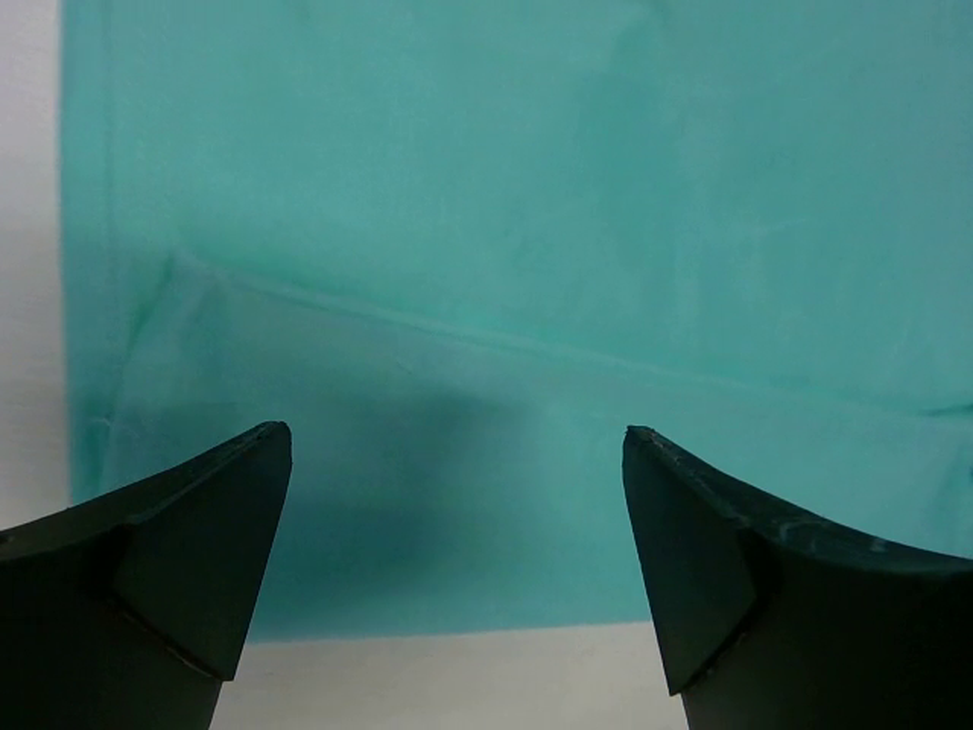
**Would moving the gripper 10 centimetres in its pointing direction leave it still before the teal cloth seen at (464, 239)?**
Nope.

